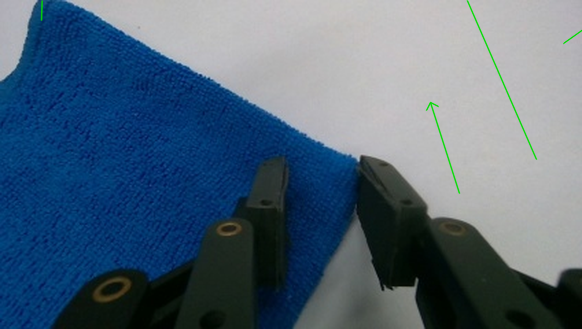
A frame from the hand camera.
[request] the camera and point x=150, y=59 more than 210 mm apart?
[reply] no
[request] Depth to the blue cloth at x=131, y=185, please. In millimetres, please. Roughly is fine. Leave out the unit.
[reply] 97
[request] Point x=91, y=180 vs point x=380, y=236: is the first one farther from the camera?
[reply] yes
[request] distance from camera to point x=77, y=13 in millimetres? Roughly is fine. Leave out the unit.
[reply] 123
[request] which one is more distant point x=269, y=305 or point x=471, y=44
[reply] point x=471, y=44
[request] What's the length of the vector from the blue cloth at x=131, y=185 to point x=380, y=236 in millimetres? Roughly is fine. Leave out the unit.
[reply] 79
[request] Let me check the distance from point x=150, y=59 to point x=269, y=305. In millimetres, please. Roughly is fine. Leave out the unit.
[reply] 101
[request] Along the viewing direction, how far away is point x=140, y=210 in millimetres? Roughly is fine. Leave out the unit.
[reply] 94
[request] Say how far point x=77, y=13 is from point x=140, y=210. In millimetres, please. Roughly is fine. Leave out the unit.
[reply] 93
